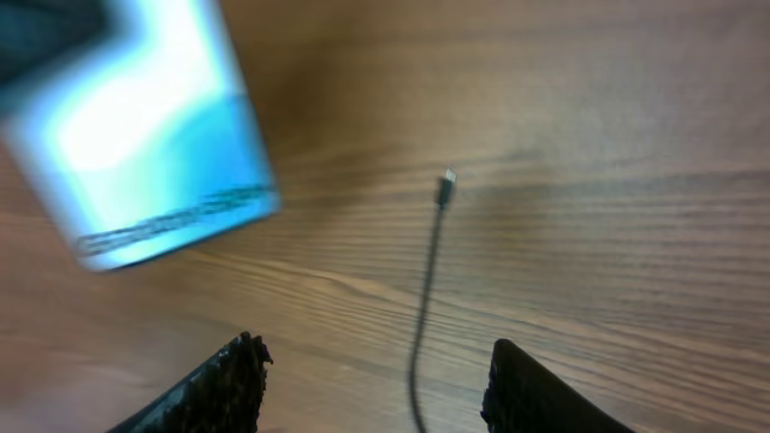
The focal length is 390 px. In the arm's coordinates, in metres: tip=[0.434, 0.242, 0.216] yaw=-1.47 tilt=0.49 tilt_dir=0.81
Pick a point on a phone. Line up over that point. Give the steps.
Phone: pixel (132, 130)
Going straight down, the gripper lands at: (478, 244)
Error right in the image ≈ -0.106 m
Error up in the image ≈ 0.063 m
Image right, in the arm's axes = (cos(yaw), sin(yaw)) = (cos(-1.47), sin(-1.47)) = (0.101, -0.995)
Image up, in the arm's axes = (-sin(yaw), cos(yaw)) = (0.995, 0.101)
Move = error right × image right + error up × image up = -0.106 × (0.101, -0.995) + 0.063 × (0.995, 0.101) = (0.052, 0.112) m
Target = tip + move = (0.434, 0.242) + (0.052, 0.112) = (0.486, 0.354) m
Distance to move = √(0.052² + 0.112²) = 0.123 m
Lined up to begin with (within 0.02 m)? 0.123 ≥ 0.02, so no
